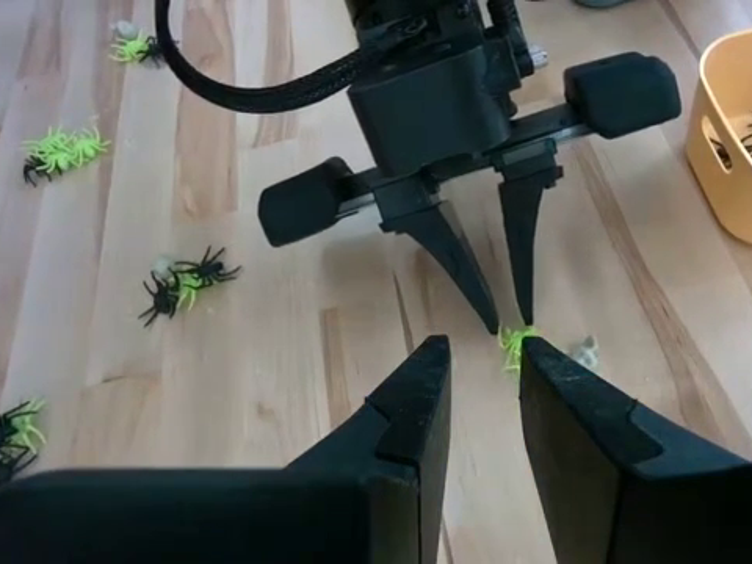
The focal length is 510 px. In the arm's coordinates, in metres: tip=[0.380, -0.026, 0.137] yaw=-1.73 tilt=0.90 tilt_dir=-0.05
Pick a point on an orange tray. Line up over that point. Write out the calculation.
Orange tray: at (748, 195)
Going straight down, the gripper lands at: (512, 474)
Error right in the picture ≈ 0.117 m
Error up in the picture ≈ 0.112 m
Picture right, in the arm's axes = (cos(yaw), sin(yaw)) = (cos(-1.73), sin(-1.73)) = (-0.159, -0.987)
Picture up, in the arm's axes = (-sin(yaw), cos(yaw)) = (0.987, -0.159)
Move = error right × picture right + error up × picture up = 0.117 × (-0.159, -0.987) + 0.112 × (0.987, -0.159) = (0.092, -0.133) m
Target = tip + move = (0.380, -0.026) + (0.092, -0.133) = (0.472, -0.159) m
Distance to move = √(0.092² + (-0.133)²) = 0.162 m
Lined up before the move (within 0.02 m)? 0.162 ≥ 0.02, so no
